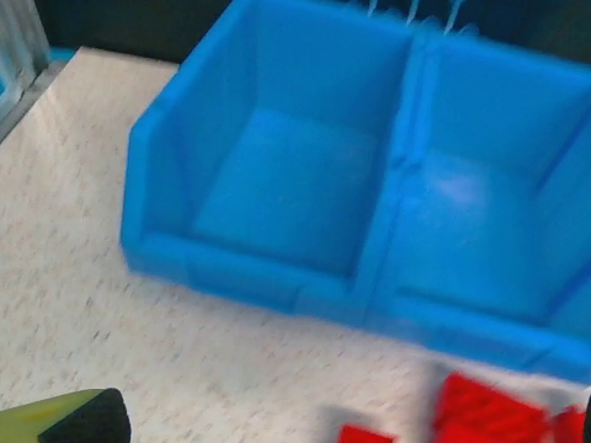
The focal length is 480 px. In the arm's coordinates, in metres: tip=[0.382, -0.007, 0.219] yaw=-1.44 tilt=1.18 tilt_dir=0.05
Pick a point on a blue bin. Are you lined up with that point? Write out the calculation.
Blue bin: pixel (351, 198)
Where the gripper would land if lowered straight down: below the picture
Offset right in the picture ≈ 0.031 m
Offset up in the picture ≈ 0.254 m
Picture right, in the arm's axes = (cos(yaw), sin(yaw)) = (cos(-1.44), sin(-1.44)) = (0.130, -0.991)
Picture up, in the arm's axes = (-sin(yaw), cos(yaw)) = (0.991, 0.130)
Move = offset right × picture right + offset up × picture up = 0.031 × (0.130, -0.991) + 0.254 × (0.991, 0.130) = (0.256, 0.002) m
Goal = tip + move = (0.382, -0.007) + (0.256, 0.002) = (0.638, -0.005) m
Distance to move = √(0.256² + 0.002²) = 0.256 m
Lined up (within 0.02 m)? 0.256 ≥ 0.02, so no
